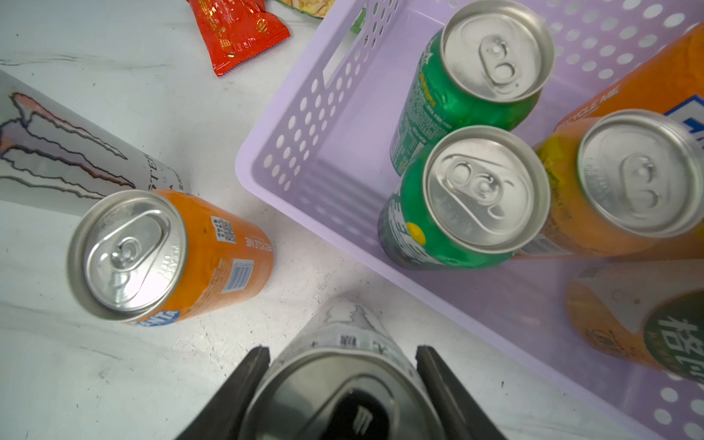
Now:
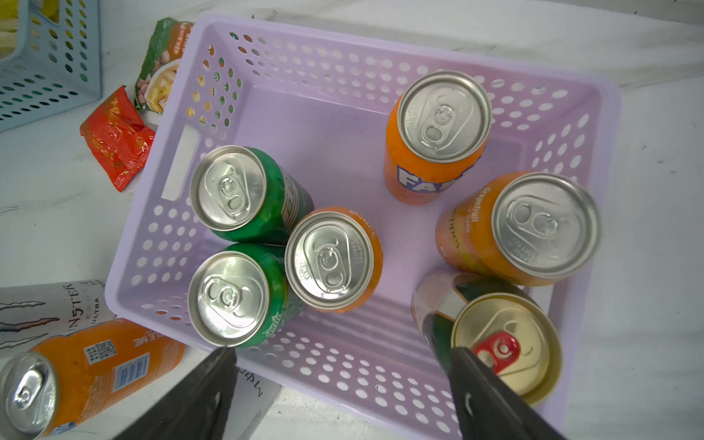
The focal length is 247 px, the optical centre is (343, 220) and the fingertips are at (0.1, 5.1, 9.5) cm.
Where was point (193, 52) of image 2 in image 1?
out of view
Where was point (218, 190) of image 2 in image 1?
[480, 51]
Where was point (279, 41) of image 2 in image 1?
out of view
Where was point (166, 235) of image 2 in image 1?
[304, 123]
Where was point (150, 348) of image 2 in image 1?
[255, 256]
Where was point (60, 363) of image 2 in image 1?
[190, 221]
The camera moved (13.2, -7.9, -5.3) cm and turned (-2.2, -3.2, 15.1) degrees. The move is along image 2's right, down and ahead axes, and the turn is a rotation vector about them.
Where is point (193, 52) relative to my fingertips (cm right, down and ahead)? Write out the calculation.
In image 1: out of view, so can't triangulate
Depth by eye ≈ 21.8 cm
Right of the camera ≈ -13.3 cm
Down from the camera ≈ -13.9 cm
Offset = (right, down, depth) − fingertips = (-13.3, -13.9, 21.8) − (0.1, 5.1, 9.5) = (-13.4, -19.0, 12.3) cm
Would the fingertips close on that exact spot? no
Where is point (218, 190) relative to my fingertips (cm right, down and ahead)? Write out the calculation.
In image 1: (480, 51)
Lens distortion: small
With the camera's turn undone = (480, 51) rotated by (2.2, 3.2, -15.1) degrees = (449, -2)
Shift in x = 449 − 218 = 231 px
Pixels from centre = 449 − 343 = 106 px
Depth = (focal length × move right − pixels from centre × move ahead) / shift = (247 × 13.2 − 106 × (-5.3)) / 231 = (3260.4 − (-561.8)) / 231 = 3822.2 / 231 = 16.5 cm
Right of the camera ≈ -8.3 cm
Down from the camera ≈ -1.8 cm
Offset = (right, down, depth) − fingertips = (-8.3, -1.8, 16.5) − (0.1, 5.1, 9.5) = (-8.4, -6.9, 7.0) cm
Would the fingertips close on that exact spot? no
